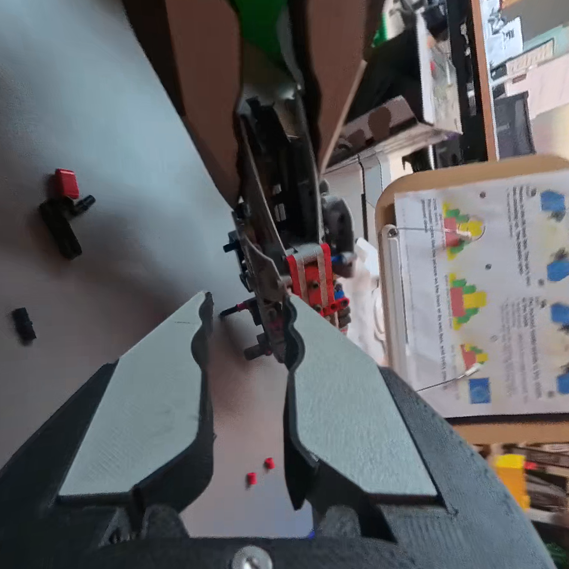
Looking at the instruction sheet @ x=527, y=296 and point x=97, y=286, the camera sits closer to point x=97, y=286.
Looking at the black pin @ x=23, y=325 and point x=317, y=563, the camera sits closer to point x=317, y=563.
Looking at point x=555, y=58 and point x=416, y=277, the camera sits closer to point x=416, y=277.
